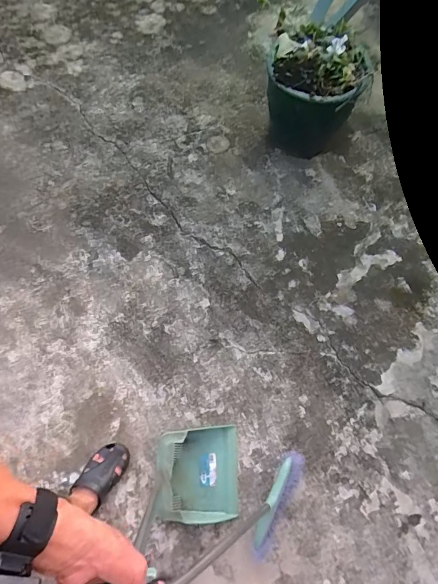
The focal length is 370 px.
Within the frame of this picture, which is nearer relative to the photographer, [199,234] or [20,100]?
[199,234]

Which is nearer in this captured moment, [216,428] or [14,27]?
[216,428]

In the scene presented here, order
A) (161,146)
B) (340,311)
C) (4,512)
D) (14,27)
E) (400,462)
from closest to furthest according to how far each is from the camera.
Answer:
1. (4,512)
2. (400,462)
3. (340,311)
4. (161,146)
5. (14,27)

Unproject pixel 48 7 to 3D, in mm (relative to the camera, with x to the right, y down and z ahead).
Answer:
(-789, -1317, 1702)

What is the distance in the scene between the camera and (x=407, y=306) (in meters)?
1.240

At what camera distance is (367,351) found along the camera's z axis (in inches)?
46.85

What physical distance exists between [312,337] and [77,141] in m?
1.174

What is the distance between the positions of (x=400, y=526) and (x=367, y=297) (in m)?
0.670

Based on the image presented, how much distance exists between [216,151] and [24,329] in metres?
0.960

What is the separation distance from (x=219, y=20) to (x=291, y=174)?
885 mm

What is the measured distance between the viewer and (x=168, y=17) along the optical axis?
1703mm

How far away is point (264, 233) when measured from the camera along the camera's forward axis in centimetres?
134.6

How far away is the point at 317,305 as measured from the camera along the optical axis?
1249 mm

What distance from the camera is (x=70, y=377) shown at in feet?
3.801

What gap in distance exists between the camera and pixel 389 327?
3.988ft

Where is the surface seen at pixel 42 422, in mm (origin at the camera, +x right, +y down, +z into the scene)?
(-529, 393, 1106)

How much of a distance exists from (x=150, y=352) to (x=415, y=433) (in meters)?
0.843

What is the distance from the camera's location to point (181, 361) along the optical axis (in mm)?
1180

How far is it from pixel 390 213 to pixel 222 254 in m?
0.647

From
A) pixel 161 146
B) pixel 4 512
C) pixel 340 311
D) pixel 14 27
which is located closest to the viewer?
pixel 4 512

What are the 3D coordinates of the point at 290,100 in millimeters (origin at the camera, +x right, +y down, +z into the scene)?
(237, -635, 1223)

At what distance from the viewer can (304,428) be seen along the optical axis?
3.652 feet

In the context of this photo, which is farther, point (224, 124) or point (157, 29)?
point (157, 29)
